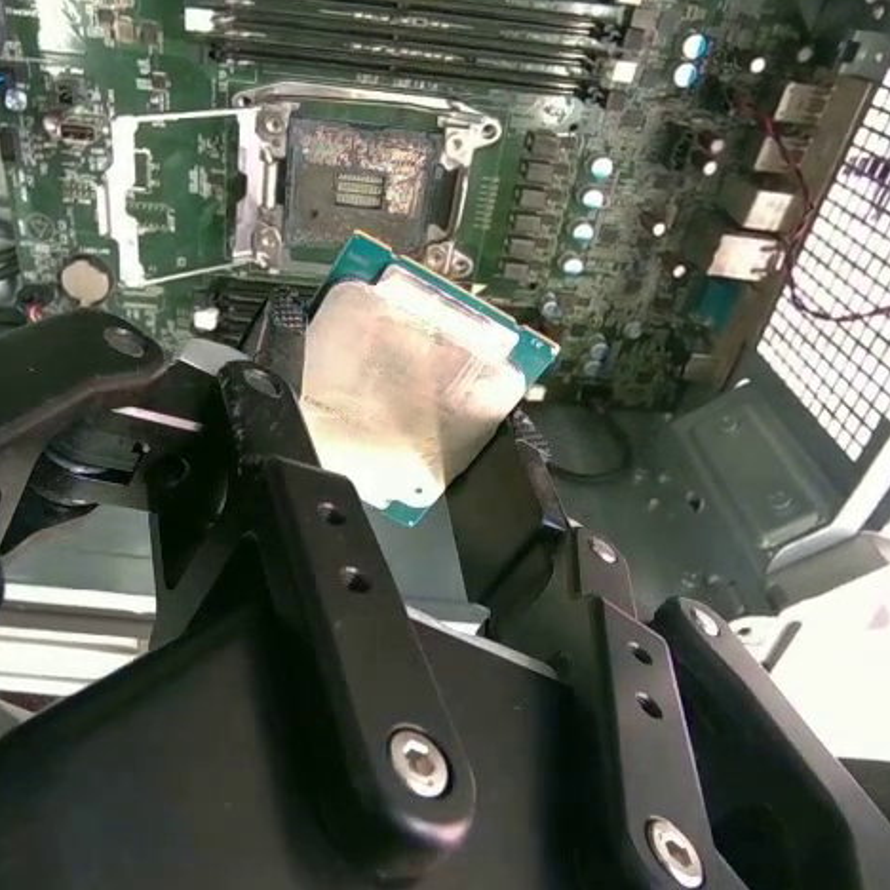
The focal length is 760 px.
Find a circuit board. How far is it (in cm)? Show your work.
Pixel: (539, 137)
Endpoints: (14, 194), (717, 194)
Span in the image = 717 - 14 = 703 px
Actual span ≈ 28.4 cm
Distance = focal length · actual span / span in the image = 760 · 28.4 / 703 = 30.7 cm
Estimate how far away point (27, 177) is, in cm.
30.3
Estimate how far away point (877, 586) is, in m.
0.223
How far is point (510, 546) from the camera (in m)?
0.129
